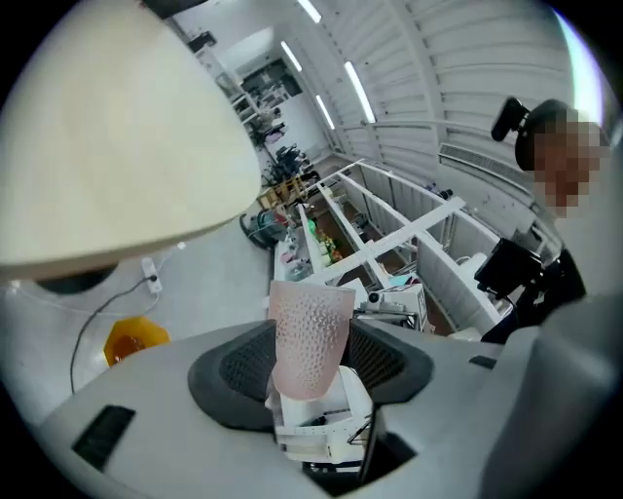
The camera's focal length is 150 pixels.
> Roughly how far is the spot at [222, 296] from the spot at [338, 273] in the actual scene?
88.2 centimetres
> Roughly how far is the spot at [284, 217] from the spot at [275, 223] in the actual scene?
13.2 centimetres
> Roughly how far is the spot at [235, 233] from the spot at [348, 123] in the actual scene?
475.3 centimetres
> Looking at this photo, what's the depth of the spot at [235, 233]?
141.3 centimetres
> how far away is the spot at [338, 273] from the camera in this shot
114.1 centimetres
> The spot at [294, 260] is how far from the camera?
165.7 centimetres
